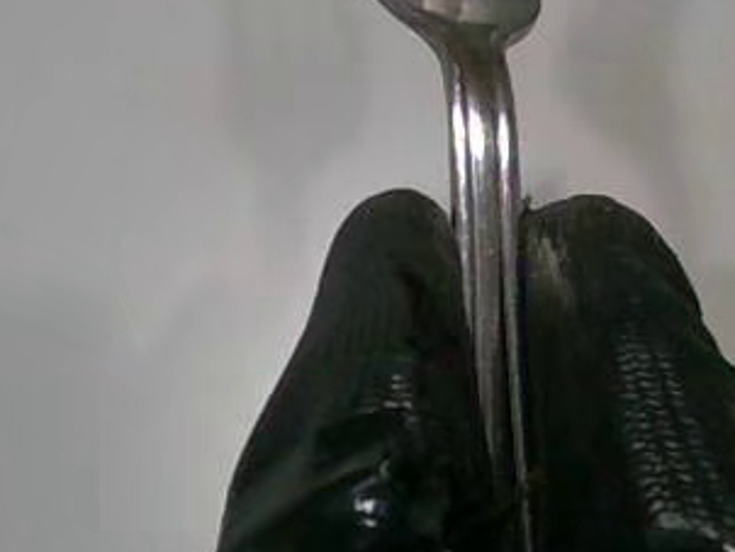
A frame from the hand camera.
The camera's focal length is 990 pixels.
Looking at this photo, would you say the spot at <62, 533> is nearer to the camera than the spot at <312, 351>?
No.
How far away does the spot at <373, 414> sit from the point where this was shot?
6.6 cm.
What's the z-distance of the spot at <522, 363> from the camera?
8.7 cm.
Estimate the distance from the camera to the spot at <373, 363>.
7.0 cm.
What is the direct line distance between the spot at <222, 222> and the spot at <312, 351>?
10.9 cm.
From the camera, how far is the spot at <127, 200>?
18.5 cm.
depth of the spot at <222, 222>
18.0 cm.
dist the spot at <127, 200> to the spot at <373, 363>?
12.5 cm.
